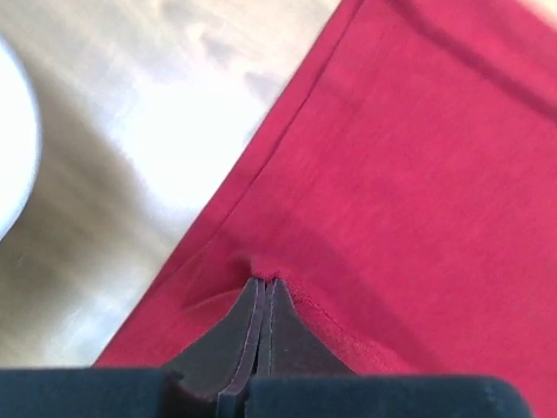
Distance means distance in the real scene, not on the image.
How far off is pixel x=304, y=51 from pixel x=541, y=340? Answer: 8 inches
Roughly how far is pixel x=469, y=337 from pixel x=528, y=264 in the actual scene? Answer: 2 inches
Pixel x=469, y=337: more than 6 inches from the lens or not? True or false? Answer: true
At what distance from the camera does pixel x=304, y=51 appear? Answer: 9 inches
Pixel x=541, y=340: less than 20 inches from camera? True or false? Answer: true
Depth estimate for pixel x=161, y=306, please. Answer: 9 inches
